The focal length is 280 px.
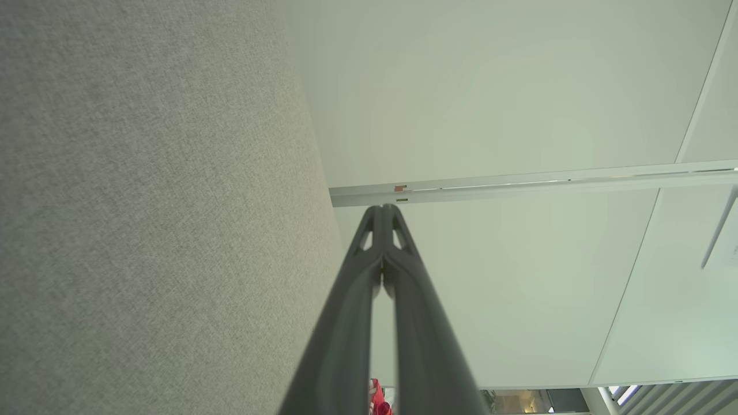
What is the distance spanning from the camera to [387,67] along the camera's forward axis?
674 mm

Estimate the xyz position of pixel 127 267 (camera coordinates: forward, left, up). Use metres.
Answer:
(0.148, 0.132, -0.038)

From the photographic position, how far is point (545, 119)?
70.5 cm

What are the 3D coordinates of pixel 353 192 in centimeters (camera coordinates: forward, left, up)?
(85.7, 4.8, 1.6)

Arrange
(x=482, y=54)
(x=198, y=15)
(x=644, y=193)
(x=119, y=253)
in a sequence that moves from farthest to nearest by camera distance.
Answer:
(x=644, y=193)
(x=482, y=54)
(x=198, y=15)
(x=119, y=253)

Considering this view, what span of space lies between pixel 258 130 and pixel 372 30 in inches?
19.41

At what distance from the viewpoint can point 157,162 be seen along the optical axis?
0.17 metres

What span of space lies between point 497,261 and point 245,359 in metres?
0.89

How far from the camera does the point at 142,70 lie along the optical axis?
0.16 m

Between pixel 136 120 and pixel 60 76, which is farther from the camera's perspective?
pixel 136 120

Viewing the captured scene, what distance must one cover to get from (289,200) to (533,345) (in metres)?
1.26

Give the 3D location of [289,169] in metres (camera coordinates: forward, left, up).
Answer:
(0.337, 0.097, 0.035)

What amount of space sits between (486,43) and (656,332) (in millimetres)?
1252

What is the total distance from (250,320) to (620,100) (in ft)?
2.97

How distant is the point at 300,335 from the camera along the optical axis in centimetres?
33.3

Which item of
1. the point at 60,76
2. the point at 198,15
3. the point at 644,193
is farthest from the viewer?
the point at 644,193

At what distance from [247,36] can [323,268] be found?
0.31 meters

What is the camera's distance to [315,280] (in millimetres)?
390

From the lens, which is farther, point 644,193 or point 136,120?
point 644,193

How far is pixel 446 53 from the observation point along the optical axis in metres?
0.65

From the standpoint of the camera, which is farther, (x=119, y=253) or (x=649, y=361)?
(x=649, y=361)

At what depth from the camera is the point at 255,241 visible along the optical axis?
0.847 ft

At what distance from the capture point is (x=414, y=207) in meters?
0.87
